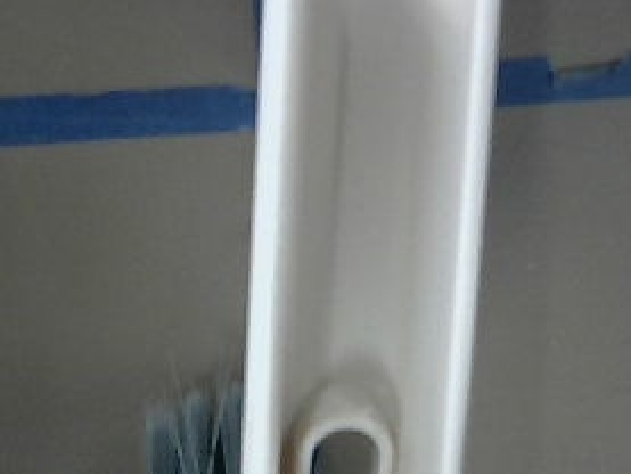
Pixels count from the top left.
Question: Quick one: depth of the surface at <167, 115> (cm)? Reply in plain English.
Answer: In camera coordinates, the surface at <167, 115> has a depth of 20.6cm.

Question: Give me the depth of the surface at <162, 199>. In cm, please. Reply in plain English.
Answer: The depth of the surface at <162, 199> is 21.1cm.

Question: Give the depth of the surface at <83, 128> relative to the camera. In cm, please. Reply in plain English.
Answer: As far as I can tell, the surface at <83, 128> is 20.5cm from the camera.

Question: If I drew a straight line from the surface at <83, 322> to the surface at <162, 199>, how long would it be (cm)? Reply in plain English.
Answer: The surface at <83, 322> and the surface at <162, 199> sit about 3.1cm from each other.

Question: Work out how far the surface at <83, 322> is from the camera's viewpoint. In cm, please. Reply in plain English.
Answer: From the lens, the surface at <83, 322> is about 21.7cm away.

Question: What's the depth to the surface at <372, 431> (cm)? Reply in plain English.
Answer: The camera sees the surface at <372, 431> at a depth of 18.9cm.

